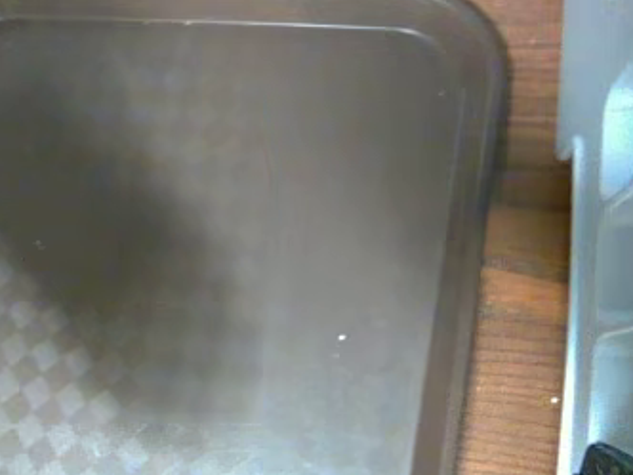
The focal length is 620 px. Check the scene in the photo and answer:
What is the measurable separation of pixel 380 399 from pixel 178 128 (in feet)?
0.517

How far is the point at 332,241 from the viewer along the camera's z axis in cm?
27.3

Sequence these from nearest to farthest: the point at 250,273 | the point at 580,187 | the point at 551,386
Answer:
1. the point at 580,187
2. the point at 551,386
3. the point at 250,273

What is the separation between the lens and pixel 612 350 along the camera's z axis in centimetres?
18.5

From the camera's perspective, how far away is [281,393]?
0.853 ft

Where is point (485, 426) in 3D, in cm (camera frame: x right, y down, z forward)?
(6.6, 7.5, 24.8)

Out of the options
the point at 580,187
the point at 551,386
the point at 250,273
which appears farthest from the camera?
the point at 250,273

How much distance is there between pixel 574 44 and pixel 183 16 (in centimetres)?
18.0

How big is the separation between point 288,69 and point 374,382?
0.490 feet

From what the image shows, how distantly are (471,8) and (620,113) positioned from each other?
11.3cm

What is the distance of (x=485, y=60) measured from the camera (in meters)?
0.276

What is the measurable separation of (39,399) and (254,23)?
20.7 cm

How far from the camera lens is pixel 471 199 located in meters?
0.267

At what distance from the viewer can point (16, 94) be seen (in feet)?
1.044

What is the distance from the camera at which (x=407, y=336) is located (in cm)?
25.9

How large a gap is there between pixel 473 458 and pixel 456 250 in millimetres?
84

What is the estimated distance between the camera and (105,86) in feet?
1.018

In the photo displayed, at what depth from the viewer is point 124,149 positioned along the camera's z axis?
0.300 m

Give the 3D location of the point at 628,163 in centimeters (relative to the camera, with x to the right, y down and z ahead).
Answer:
(9.4, -2.2, 19.9)

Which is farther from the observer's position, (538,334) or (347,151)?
(347,151)

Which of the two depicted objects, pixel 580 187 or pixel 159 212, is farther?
pixel 159 212

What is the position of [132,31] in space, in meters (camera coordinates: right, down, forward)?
(-0.095, -0.105, 0.316)
